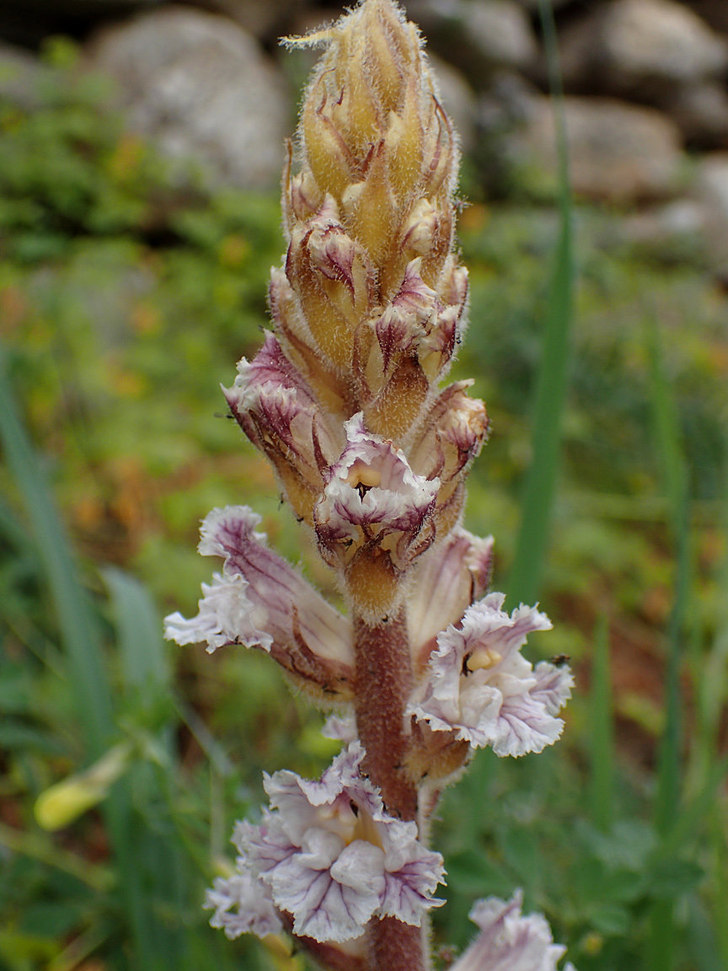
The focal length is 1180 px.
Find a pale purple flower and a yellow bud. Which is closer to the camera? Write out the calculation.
Pale purple flower: pixel (338, 853), depth ≈ 14.9 cm
Yellow bud: pixel (81, 790), depth ≈ 21.0 cm
Depths: 14.9 < 21.0
Closer to the camera: pale purple flower
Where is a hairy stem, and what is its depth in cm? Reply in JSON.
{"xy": [385, 710], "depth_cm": 15.4}
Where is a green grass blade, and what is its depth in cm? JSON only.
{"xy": [682, 582], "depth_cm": 19.6}
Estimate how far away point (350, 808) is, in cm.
15.1
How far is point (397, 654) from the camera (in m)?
0.155
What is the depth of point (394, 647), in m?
0.155
